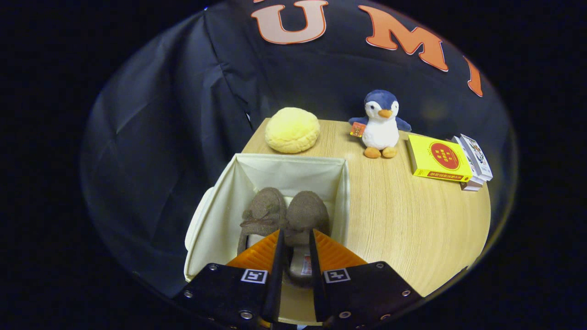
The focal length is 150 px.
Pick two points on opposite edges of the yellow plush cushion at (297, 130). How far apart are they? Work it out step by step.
Real size ~ 16.1 cm
Edge pixels: (264, 130), (320, 130)
Apparent size = 320 - 264 = 56 px
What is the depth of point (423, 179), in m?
0.339
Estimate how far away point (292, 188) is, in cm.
29.6
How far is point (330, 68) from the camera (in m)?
0.456
